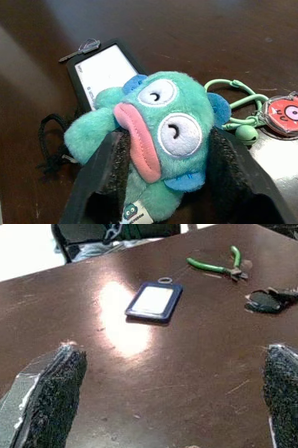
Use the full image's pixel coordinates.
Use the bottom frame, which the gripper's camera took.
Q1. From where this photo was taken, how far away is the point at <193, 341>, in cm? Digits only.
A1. 45.0

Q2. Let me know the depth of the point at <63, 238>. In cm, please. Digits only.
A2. 103.1

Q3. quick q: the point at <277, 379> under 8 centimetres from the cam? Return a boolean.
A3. False

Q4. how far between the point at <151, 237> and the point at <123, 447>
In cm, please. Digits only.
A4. 80.7

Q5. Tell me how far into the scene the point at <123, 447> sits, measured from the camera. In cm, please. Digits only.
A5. 32.6

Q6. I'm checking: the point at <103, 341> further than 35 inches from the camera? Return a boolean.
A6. False

